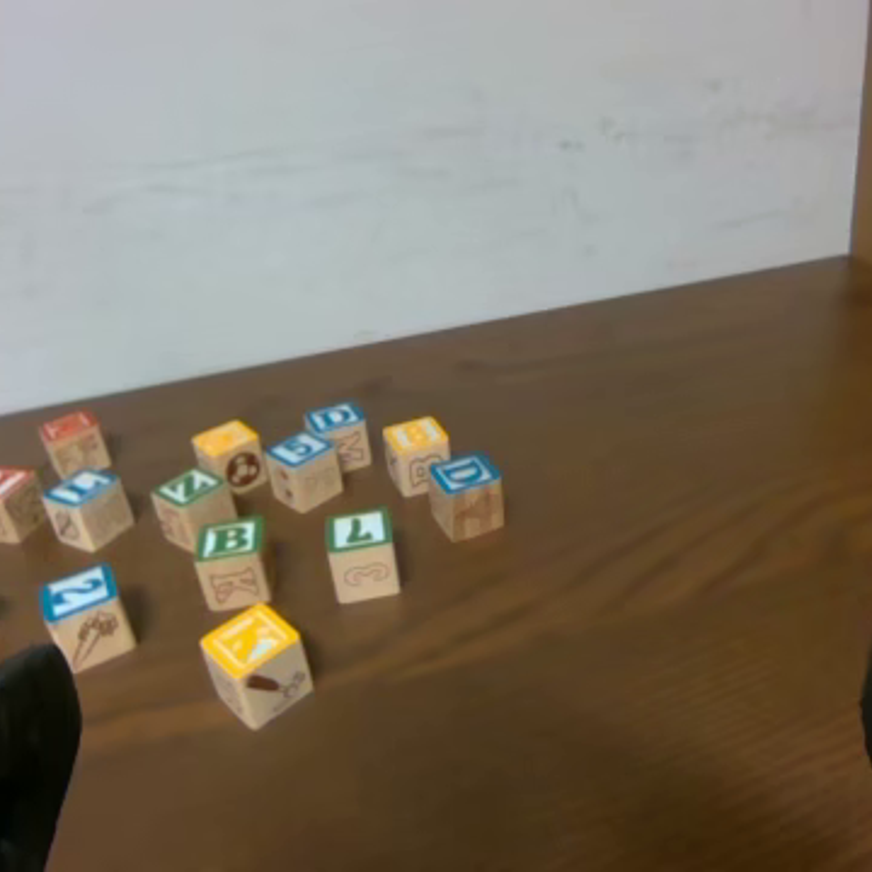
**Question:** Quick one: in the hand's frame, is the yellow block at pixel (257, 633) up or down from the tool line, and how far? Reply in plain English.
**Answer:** The up/down move of the end effector in its own frame that lines it up with the yellow block at pixel (257, 633) is 13.0 centimetres down.

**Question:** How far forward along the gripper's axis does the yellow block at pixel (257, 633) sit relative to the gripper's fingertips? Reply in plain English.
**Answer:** Counting only the direction the gripper points, the yellow block at pixel (257, 633) is ahead of the jaw tips by 17.7 centimetres.

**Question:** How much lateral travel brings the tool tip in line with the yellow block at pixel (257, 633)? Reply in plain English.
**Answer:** To be in line with the yellow block at pixel (257, 633), the fingertips should slide 8.2 centimetres to the left.

